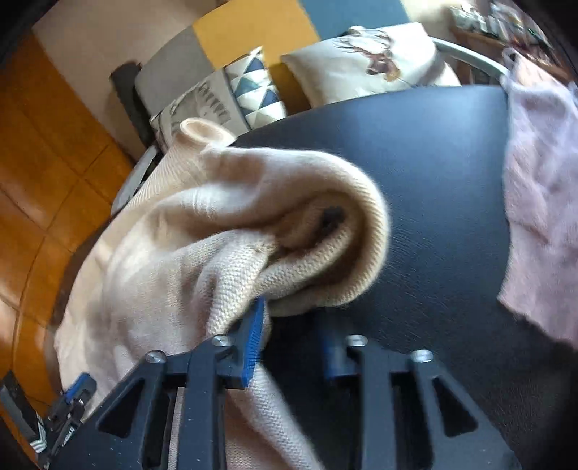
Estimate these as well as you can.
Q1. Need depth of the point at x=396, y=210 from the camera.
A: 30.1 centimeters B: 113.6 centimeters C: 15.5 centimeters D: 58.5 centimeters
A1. C

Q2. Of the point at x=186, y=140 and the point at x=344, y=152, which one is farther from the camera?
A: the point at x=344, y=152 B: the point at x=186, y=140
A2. B

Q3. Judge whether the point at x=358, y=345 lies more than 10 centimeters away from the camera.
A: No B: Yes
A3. A

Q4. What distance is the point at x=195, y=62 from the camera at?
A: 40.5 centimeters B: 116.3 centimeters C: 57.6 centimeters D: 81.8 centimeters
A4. C

